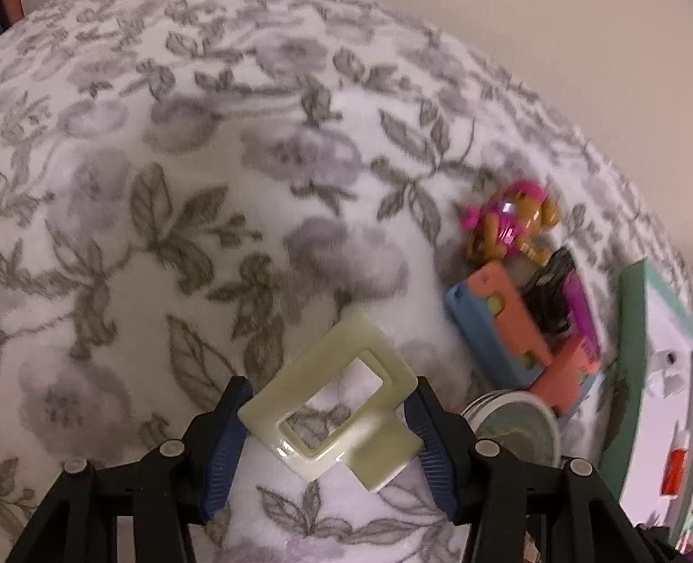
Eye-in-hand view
> From where this photo was taken, how far away is the floral blanket at x=107, y=250?
14.6 cm.
> From where this photo was taken, how far away is the cream hair clip at x=333, y=415?
14.8 cm.
> From where this photo was taken, how far away is point x=366, y=79?
23.6 cm.
> From where this photo was taken, how far away is point x=369, y=69?
24.3 cm.
> From where this photo was taken, how far away is point x=329, y=96?
21.9 cm.
> From where this photo was taken, how far away is point x=174, y=255?
15.5 cm.
